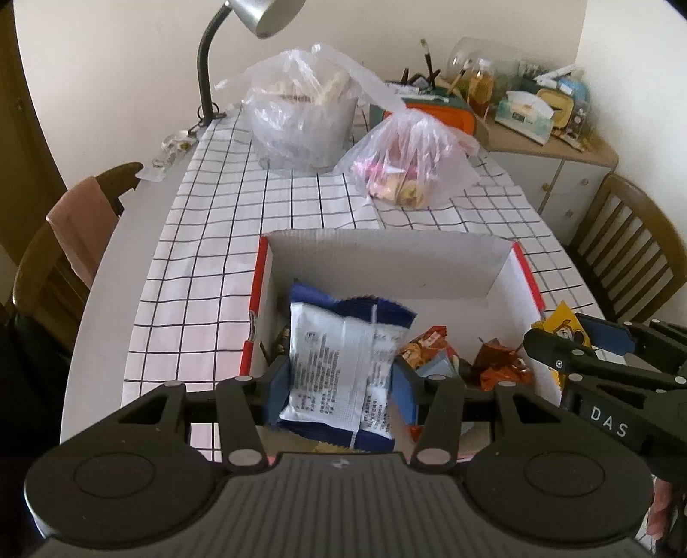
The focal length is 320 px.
(1) Need depth of the spot at pixel [190, 283] from the camera.
A. 7.6 inches
B. 15.5 inches
C. 3.7 inches
D. 1.8 inches
Solution: B
(2) Need depth of the spot at pixel [93, 379] from the camera.
A. 11.7 inches
B. 21.6 inches
Solution: A
(3) Need depth of the spot at pixel [272, 211] from the camera.
A. 19.2 inches
B. 12.9 inches
Solution: A
(4) Need depth of the spot at pixel [478, 114] from the camera.
A. 91.8 inches
B. 14.5 inches
C. 49.6 inches
D. 26.8 inches
Solution: D
(5) Need depth of the spot at pixel [407, 293] from the camera.
A. 14.9 inches
B. 7.5 inches
Solution: A
